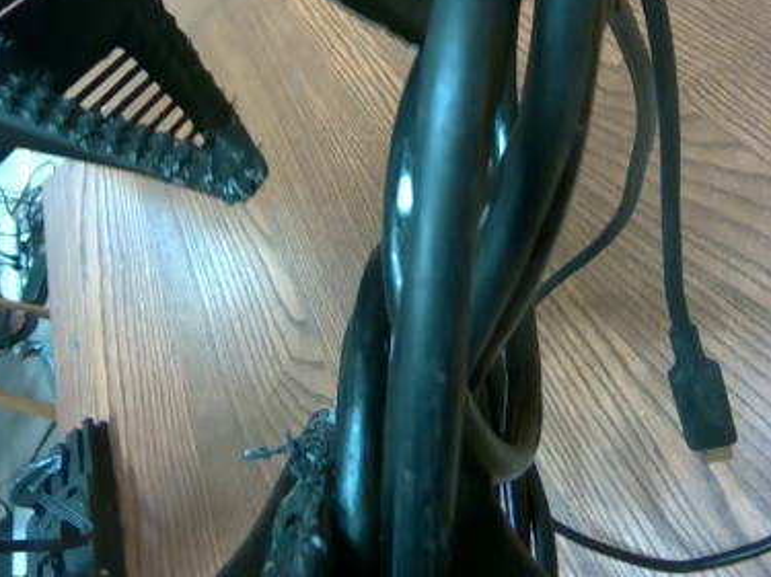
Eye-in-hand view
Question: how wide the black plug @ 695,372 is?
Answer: approximately 2.4 cm

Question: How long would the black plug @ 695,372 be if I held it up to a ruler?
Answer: approximately 5.9 cm

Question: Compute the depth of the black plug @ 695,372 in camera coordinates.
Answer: approximately 32.7 cm

